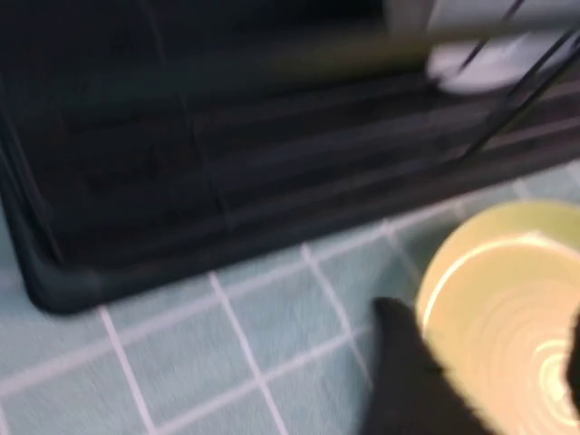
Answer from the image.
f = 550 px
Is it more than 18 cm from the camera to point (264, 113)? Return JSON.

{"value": true}

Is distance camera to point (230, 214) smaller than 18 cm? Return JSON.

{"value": false}

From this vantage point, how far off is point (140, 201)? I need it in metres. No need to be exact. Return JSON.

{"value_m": 0.26}

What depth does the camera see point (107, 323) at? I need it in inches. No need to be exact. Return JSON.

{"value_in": 9}

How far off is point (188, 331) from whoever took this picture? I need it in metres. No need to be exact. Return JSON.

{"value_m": 0.24}

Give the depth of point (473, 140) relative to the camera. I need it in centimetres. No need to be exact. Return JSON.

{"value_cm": 33}

